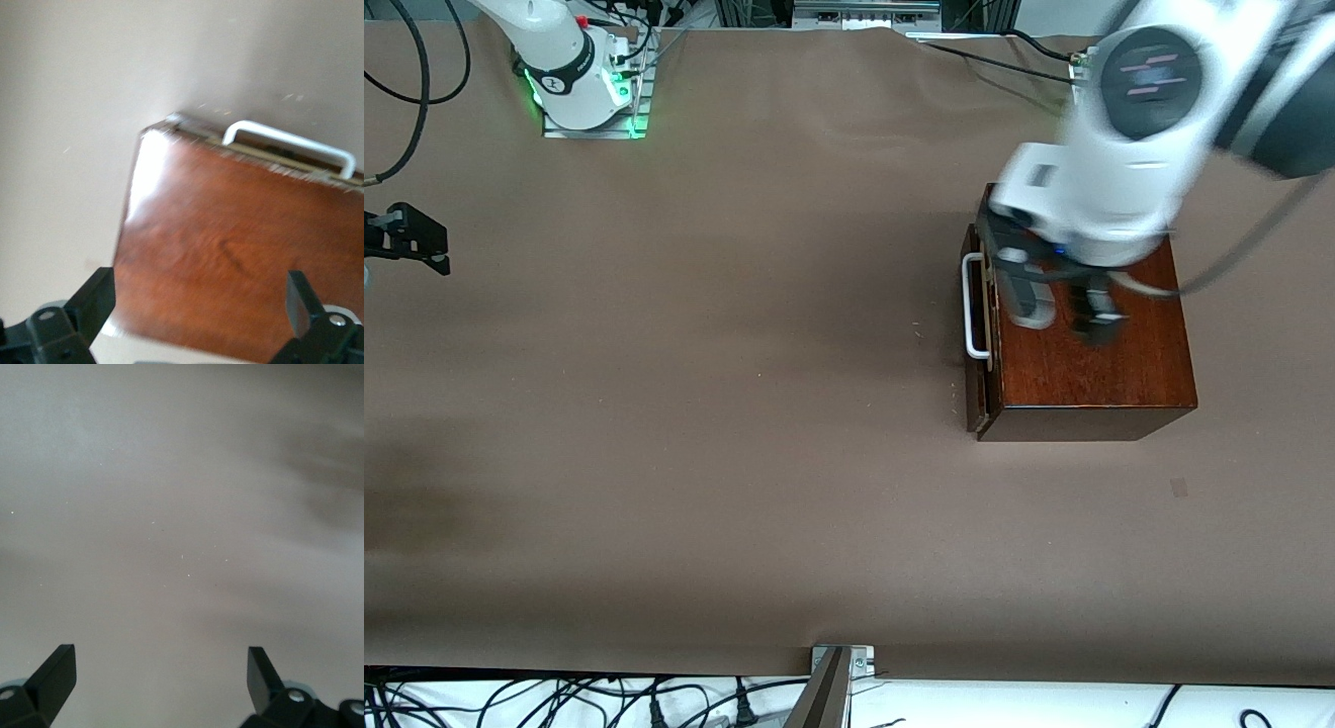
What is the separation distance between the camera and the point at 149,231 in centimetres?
33.7

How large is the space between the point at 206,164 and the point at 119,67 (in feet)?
0.927

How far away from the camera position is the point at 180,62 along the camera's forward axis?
0.484 metres

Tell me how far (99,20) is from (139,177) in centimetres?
30.9

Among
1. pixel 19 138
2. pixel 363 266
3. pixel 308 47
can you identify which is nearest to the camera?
pixel 363 266

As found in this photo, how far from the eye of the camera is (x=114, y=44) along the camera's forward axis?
1.598 ft

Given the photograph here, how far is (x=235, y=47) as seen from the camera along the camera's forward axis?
1.542ft

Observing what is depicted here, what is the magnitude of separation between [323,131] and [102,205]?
0.420 metres

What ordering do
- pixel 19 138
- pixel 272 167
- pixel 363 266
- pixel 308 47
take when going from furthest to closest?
pixel 19 138
pixel 308 47
pixel 363 266
pixel 272 167

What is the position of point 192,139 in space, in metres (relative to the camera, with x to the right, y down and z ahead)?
(0.011, -0.045, 0.313)

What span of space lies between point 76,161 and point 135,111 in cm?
14.3

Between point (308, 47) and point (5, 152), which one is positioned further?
point (5, 152)

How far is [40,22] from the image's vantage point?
1.606 ft

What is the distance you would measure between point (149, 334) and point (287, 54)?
0.464 metres

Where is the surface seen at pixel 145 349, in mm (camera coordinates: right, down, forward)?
(-80, 368, 647)

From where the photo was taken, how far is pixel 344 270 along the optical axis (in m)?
0.330

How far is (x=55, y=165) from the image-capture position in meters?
0.551

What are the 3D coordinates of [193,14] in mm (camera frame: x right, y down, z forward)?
(19, -264, 464)

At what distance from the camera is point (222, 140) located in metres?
0.363

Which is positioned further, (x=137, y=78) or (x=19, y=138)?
(x=19, y=138)

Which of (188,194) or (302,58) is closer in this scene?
(188,194)

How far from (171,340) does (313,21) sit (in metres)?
0.512

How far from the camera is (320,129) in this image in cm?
48.9
